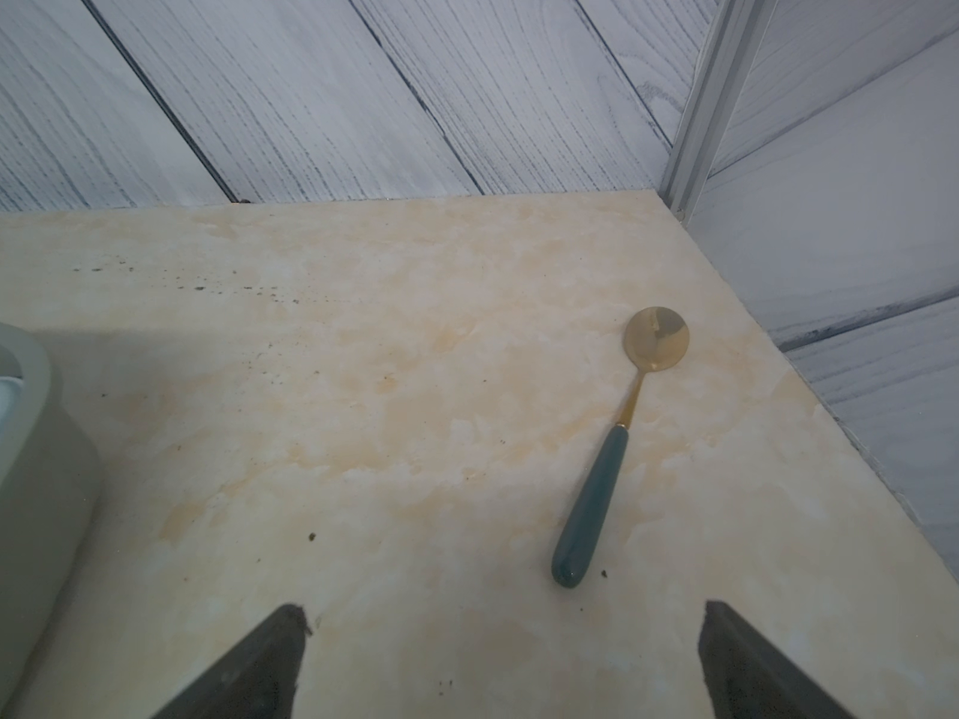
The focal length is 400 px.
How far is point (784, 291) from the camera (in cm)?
32.8
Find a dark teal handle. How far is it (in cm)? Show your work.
Pixel: (586, 520)
Edge pixels: (562, 585), (618, 424)
Span in pixels = sqrt((618 - 562)^2 + (585 - 424)^2) = 170 px
Real span: about 8.3 cm
Depth = focal length * real span / span in pixels = 400 * 8.3 / 170 = 19.5 cm
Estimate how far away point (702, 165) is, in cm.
38.7
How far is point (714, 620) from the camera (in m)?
0.09
